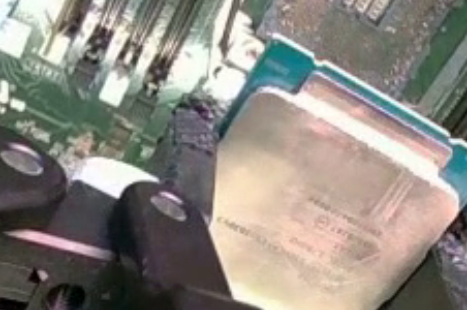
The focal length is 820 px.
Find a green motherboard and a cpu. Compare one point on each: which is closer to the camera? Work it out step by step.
Green motherboard: at (3, 58), depth ≈ 26.5 cm
Cpu: at (315, 201), depth ≈ 14.2 cm
Compare the depths: 14.2 < 26.5
Closer to the camera: cpu
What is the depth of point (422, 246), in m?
0.147
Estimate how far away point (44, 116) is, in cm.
27.6
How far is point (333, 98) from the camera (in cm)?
13.9
